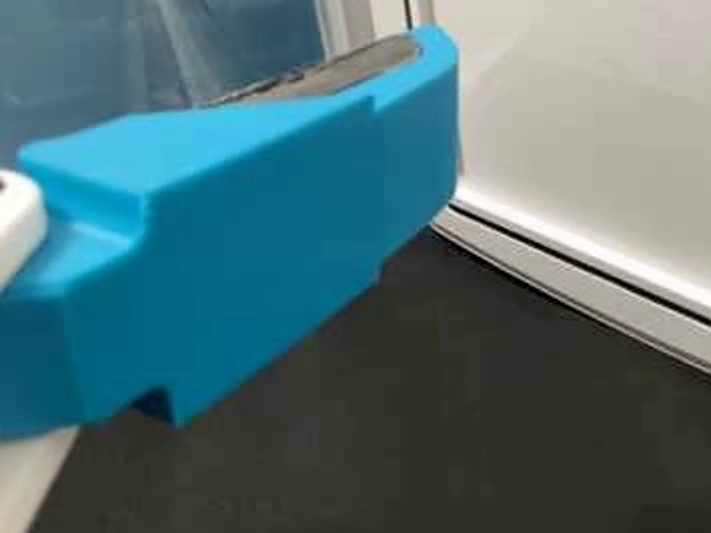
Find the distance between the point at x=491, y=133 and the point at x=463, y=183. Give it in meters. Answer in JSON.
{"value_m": 0.037}
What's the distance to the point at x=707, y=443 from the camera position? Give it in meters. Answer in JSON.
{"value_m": 0.297}
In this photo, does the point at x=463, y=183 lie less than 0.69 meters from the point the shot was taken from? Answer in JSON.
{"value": true}
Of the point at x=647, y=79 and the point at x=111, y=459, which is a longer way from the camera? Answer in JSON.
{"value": "point at x=111, y=459"}
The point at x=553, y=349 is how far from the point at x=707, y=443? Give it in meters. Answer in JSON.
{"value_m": 0.072}
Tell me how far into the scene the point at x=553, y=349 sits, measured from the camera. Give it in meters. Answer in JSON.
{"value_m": 0.349}
